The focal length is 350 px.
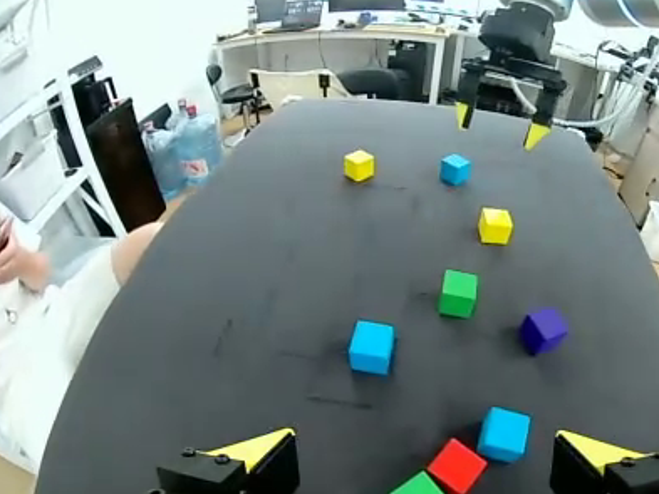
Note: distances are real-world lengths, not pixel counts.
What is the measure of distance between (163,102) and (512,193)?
2425 millimetres

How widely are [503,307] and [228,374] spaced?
269mm

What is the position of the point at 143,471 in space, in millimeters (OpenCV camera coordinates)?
(-178, 176, 231)

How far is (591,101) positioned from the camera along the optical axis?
209.6cm

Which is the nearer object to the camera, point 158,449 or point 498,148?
point 158,449

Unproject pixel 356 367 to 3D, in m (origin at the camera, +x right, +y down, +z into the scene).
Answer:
(0.020, 0.098, 0.277)

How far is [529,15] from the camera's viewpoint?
0.309 metres

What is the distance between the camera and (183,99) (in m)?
2.073

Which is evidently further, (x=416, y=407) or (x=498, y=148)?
(x=498, y=148)

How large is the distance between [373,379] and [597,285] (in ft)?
0.917

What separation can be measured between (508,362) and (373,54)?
3008 millimetres

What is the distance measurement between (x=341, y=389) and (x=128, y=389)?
0.219m

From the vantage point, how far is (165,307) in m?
0.365

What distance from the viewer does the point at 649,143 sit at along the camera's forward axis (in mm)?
1339

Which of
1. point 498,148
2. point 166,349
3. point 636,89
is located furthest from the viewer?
point 636,89

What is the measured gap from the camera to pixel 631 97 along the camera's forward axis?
1.567 m

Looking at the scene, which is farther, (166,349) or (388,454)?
(166,349)

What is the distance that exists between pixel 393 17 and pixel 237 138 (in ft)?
4.945

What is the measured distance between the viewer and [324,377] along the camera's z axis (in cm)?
28.2

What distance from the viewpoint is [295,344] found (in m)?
0.310

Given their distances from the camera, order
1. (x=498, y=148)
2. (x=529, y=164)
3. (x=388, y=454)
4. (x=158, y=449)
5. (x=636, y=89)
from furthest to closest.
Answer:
(x=636, y=89), (x=498, y=148), (x=529, y=164), (x=158, y=449), (x=388, y=454)

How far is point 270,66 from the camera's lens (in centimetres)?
300.3

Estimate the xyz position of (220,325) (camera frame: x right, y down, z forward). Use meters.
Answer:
(-0.111, 0.073, 0.336)
